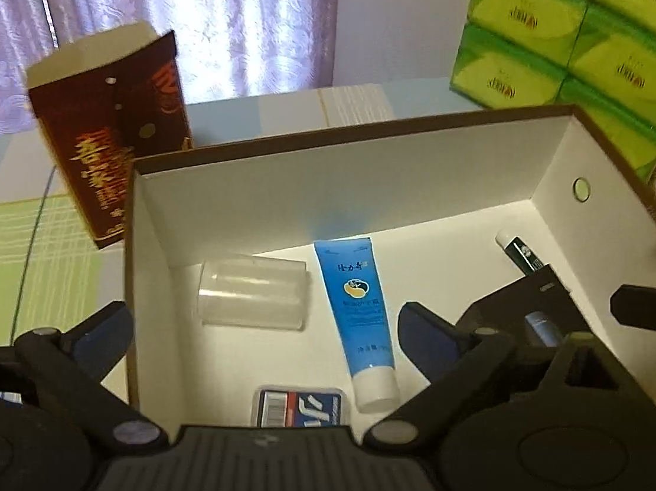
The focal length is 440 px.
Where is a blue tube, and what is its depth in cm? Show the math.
Location: (349, 271)
Endpoints: (338, 329), (387, 317)
Size in the image = sqrt((387 - 338)^2 + (329 - 317)^2) = 50 px
True size: about 3.5 cm
Distance = focal length * true size / size in the image = 440 * 3.5 / 50 = 30.8 cm
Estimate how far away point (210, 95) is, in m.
1.424
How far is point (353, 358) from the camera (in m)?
0.267
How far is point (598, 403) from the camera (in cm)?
5.6
